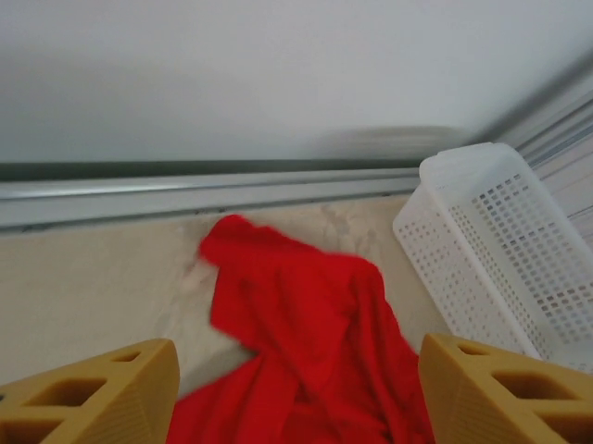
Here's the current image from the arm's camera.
In camera coordinates, the point at <496, 154> has a depth of 525 millimetres.
The distance separating the point at <281, 141> and the point at <267, 228> is roughly 158 millimetres.
In the comparison between the point at <523, 130> and the point at <207, 34>, the closer to the camera is the point at <207, 34>.
A string stretched from the point at <536, 58> to the point at <496, 154> would measure 140 millimetres.
